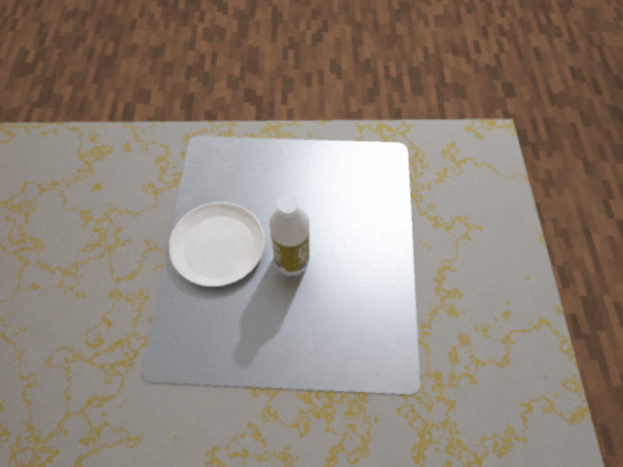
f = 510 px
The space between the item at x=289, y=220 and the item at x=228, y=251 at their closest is 18 millimeters.
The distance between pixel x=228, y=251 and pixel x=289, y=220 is 191 millimeters.
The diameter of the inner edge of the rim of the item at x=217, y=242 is 154 millimeters.
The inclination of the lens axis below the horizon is 61 deg.
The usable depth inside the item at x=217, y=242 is 16 millimeters.
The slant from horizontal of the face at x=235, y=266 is 1 deg.
